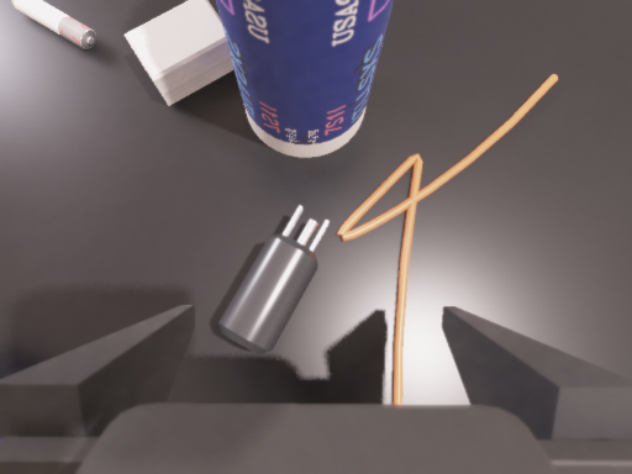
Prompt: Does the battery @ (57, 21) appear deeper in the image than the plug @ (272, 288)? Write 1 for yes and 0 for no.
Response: 1

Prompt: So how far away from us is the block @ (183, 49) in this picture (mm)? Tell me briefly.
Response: It's 203 millimetres away.

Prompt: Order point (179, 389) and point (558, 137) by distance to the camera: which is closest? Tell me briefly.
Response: That would be point (179, 389).

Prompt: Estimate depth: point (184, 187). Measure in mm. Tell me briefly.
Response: I'd say 216 millimetres.

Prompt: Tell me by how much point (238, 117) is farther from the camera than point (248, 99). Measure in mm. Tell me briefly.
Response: 36 millimetres, approximately.

